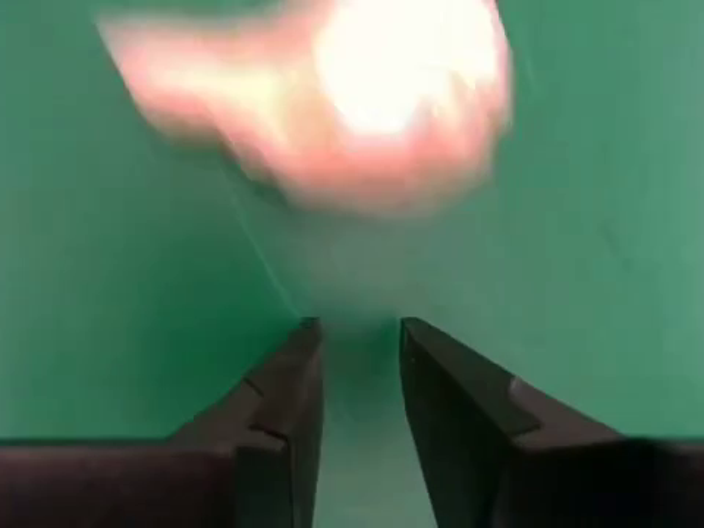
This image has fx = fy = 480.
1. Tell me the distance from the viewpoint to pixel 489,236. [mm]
125 millimetres
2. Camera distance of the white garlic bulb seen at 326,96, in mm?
114 millimetres
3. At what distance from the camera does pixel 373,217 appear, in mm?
117 millimetres
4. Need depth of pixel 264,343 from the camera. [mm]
110 millimetres
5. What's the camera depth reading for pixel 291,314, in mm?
112 millimetres
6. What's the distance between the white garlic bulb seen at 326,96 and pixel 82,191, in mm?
60 millimetres
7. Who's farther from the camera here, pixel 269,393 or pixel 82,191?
pixel 82,191
